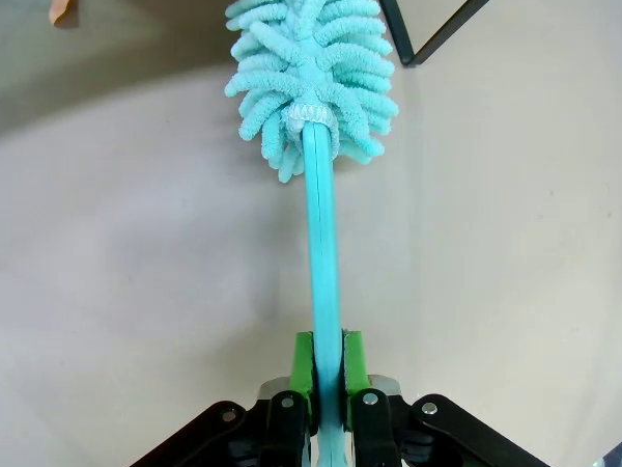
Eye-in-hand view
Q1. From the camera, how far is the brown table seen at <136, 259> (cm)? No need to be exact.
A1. 20cm.

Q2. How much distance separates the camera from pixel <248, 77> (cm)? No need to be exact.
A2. 13cm.

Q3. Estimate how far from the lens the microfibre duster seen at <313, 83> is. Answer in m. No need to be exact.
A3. 0.13m.

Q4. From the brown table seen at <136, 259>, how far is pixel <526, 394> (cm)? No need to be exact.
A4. 29cm.

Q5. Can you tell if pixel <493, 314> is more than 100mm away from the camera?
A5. Yep.

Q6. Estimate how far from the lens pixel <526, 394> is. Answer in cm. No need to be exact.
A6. 24cm.

